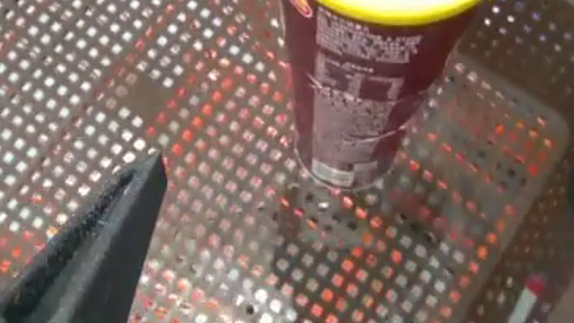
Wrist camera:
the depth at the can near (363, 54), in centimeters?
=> Its depth is about 15.6 centimeters.
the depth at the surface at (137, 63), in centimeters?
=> Its depth is about 37.9 centimeters.
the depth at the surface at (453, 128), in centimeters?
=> Its depth is about 34.8 centimeters.
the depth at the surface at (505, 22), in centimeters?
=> Its depth is about 33.4 centimeters.
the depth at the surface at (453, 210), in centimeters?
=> Its depth is about 32.7 centimeters.
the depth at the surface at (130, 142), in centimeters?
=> Its depth is about 36.2 centimeters.
